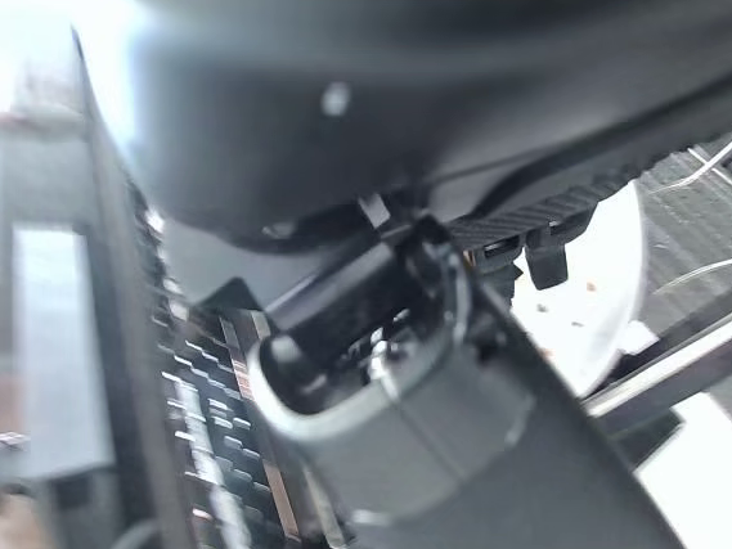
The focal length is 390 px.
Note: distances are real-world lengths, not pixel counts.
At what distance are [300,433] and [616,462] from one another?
0.050 m

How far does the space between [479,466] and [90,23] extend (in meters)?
0.075

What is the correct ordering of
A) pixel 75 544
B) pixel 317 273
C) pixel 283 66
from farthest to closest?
pixel 75 544
pixel 317 273
pixel 283 66

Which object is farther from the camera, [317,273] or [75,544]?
[75,544]

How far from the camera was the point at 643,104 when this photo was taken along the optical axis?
0.059m

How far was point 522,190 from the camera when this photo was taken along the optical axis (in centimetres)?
7.4

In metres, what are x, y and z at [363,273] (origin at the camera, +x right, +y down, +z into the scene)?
(0.000, 0.000, 0.066)

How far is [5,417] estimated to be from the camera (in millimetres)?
157

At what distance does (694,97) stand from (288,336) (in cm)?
7.6

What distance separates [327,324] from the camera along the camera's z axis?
2.63 inches

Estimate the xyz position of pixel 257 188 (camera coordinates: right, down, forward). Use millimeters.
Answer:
(-16, -13, 60)

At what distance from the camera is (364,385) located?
6.2 centimetres

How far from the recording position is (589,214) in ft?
0.353

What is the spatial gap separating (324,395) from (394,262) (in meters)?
0.025

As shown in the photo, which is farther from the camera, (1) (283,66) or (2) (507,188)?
(2) (507,188)

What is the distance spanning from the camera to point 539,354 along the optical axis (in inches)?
2.49

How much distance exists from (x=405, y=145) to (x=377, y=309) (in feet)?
0.088

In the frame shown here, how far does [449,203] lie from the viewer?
0.072 m

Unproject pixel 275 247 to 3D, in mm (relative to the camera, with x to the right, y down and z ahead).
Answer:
(-16, -5, 70)

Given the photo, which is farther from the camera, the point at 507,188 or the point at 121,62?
the point at 507,188

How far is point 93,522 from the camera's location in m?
0.155

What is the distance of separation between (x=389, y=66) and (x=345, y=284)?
3.3 cm

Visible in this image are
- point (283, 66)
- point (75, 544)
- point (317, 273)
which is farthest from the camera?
point (75, 544)
